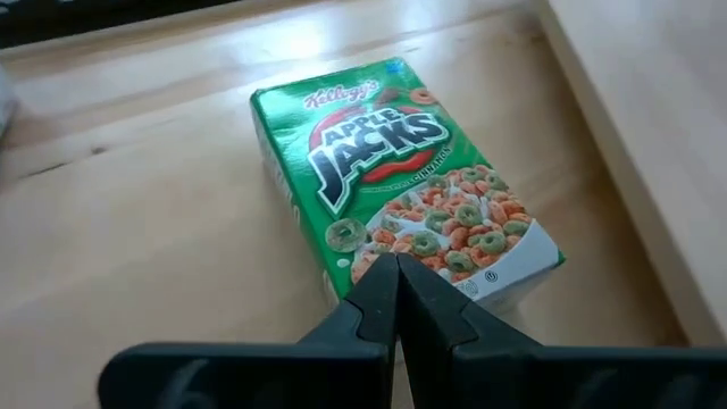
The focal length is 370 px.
Q1. quick check: the spot at column 46, row 39 or the spot at column 702, row 284 closer to cam?
A1. the spot at column 702, row 284

Q2. What's nearer the camera in this picture, the spot at column 431, row 302 or the spot at column 57, row 339?
A2. the spot at column 431, row 302

Q3. Distance from camera to the spot at column 541, row 176: does it exceed 0.4 meters?
A3. no

Q4. I wonder if the spot at column 232, row 267 is further away from the camera than the spot at column 335, row 17.
A4. no

Q5. How far is the spot at column 702, row 284 away from the spot at column 57, row 339?
A5. 0.235 meters

Q6. Could you work out the distance between the spot at column 46, row 39 and the spot at column 431, row 302?
A6. 0.301 meters

